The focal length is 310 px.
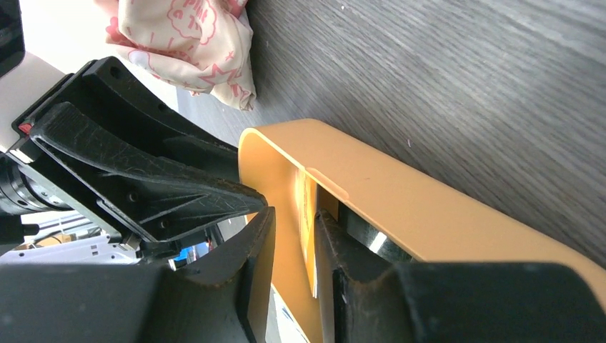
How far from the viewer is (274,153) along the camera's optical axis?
182 millimetres

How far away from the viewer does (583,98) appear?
73mm

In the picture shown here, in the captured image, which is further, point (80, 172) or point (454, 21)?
point (80, 172)

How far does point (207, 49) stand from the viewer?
209mm

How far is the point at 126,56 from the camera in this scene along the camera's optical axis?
0.720ft

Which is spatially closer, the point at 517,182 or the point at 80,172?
the point at 517,182

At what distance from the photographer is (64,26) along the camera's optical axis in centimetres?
53.0

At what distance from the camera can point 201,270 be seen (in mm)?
73

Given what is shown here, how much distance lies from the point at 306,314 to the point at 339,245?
0.307 feet

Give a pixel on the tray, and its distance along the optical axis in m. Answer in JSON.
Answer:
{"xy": [400, 193], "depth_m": 0.096}

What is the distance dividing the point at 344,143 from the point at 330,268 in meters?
0.068

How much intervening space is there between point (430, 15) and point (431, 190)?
0.058m

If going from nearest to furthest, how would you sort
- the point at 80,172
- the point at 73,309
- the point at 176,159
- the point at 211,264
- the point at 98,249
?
the point at 73,309 < the point at 211,264 < the point at 80,172 < the point at 176,159 < the point at 98,249

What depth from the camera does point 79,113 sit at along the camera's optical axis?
0.153m

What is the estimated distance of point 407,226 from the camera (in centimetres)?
8.1

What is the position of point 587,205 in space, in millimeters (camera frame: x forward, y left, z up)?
(78, -73, -8)

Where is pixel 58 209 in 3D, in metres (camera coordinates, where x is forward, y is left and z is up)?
(0.201, 0.159, -0.023)

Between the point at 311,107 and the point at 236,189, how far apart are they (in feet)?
0.213

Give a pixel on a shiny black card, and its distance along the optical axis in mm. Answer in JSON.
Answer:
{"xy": [361, 230], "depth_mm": 150}
